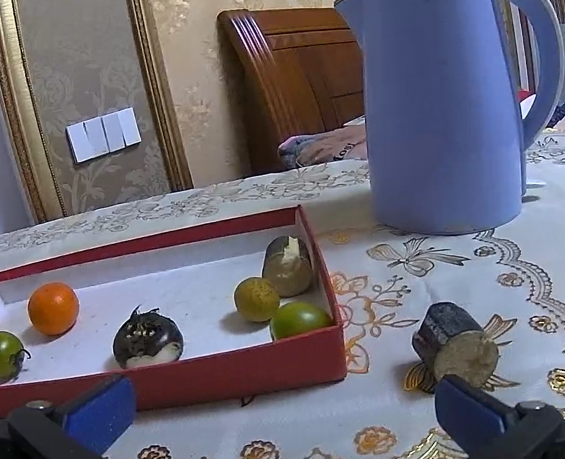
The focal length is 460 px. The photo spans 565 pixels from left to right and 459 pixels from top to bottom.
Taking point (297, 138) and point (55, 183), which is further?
point (297, 138)

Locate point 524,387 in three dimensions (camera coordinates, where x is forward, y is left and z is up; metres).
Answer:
(0.185, -0.116, -0.073)

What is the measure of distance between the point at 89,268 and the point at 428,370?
30.8 cm

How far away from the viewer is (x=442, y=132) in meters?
0.346

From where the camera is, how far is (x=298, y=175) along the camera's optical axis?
0.624 m

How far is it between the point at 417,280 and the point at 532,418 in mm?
229

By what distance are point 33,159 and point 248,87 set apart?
2.078 feet

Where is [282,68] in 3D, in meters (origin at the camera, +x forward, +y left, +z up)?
(1.242, 0.000, 0.459)

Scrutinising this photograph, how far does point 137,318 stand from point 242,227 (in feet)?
0.470

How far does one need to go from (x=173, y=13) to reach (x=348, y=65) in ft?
1.967

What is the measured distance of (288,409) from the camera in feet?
0.693

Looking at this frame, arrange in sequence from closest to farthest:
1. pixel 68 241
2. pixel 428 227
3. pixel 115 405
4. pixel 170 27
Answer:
pixel 115 405 < pixel 428 227 < pixel 68 241 < pixel 170 27

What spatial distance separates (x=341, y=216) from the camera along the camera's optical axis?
446 millimetres

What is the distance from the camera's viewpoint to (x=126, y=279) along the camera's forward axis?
0.388 meters

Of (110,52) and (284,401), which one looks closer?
(284,401)

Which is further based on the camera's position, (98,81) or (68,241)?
(98,81)

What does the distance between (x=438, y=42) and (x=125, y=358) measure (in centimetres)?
32.0

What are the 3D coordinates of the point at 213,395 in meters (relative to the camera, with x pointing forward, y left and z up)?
(0.220, 0.036, -0.084)

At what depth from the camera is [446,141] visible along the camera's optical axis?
1.138ft

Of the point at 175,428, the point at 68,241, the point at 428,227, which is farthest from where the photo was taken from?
the point at 68,241

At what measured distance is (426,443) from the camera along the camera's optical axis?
17.2cm

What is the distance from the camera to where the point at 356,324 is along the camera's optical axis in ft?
0.886

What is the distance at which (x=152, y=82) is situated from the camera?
3.437 ft
